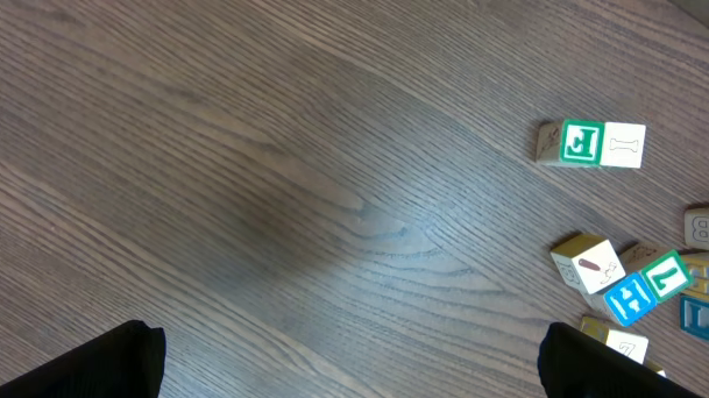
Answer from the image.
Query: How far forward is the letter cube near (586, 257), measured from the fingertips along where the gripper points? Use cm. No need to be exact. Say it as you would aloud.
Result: sixteen centimetres
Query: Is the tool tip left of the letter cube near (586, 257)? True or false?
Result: true
